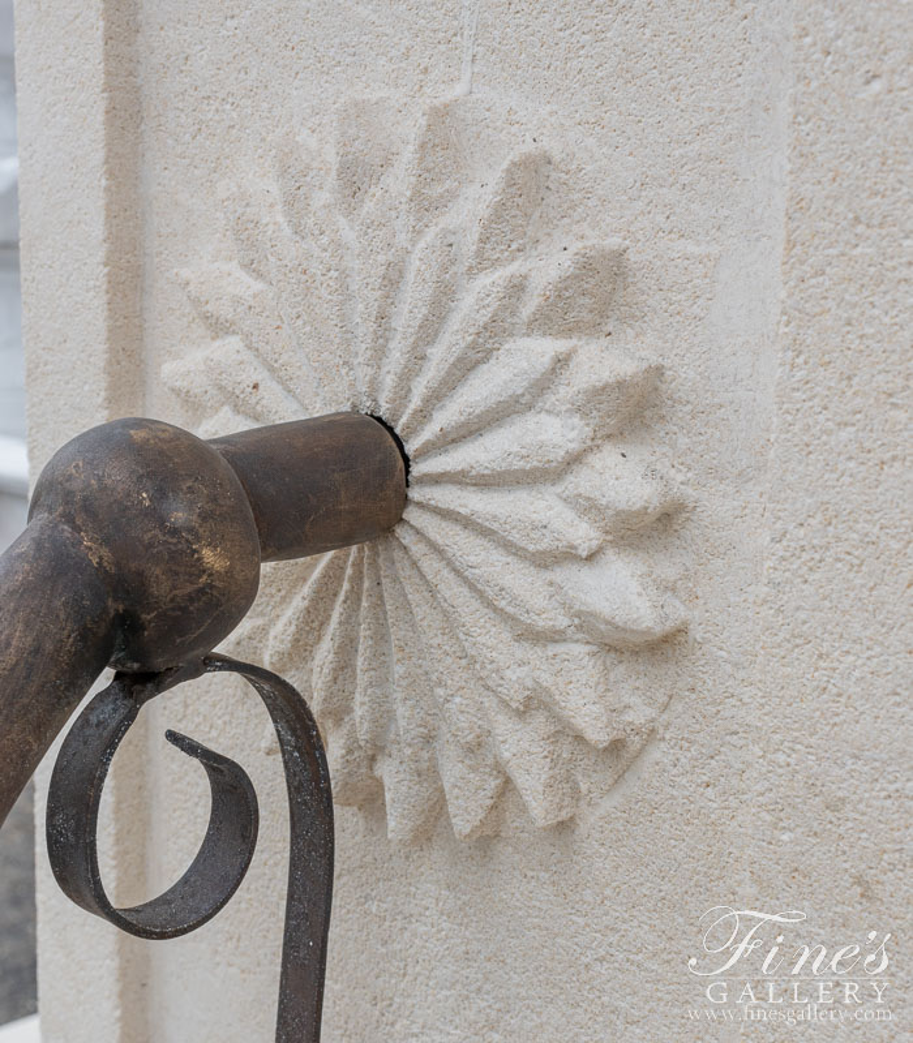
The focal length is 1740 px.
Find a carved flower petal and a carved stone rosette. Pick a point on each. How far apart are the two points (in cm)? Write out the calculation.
Carved flower petal: at (451, 704), depth: about 57.4 cm
Carved stone rosette: at (484, 453), depth: about 54.8 cm
Difference in the image plane: about 8.3 cm
Depth difference = 57.4 - 54.8 = 2.6 cm
Straight-line distance = sqrt(difference in the image plane^2 + depth difference^2) = sqrt(8.3^2 + 2.6^2) = 8.7 cm
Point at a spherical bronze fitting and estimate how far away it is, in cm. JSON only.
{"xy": [157, 535], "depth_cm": 47.7}
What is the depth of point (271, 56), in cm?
62.6
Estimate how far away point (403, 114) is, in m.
0.576
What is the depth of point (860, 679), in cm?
48.4
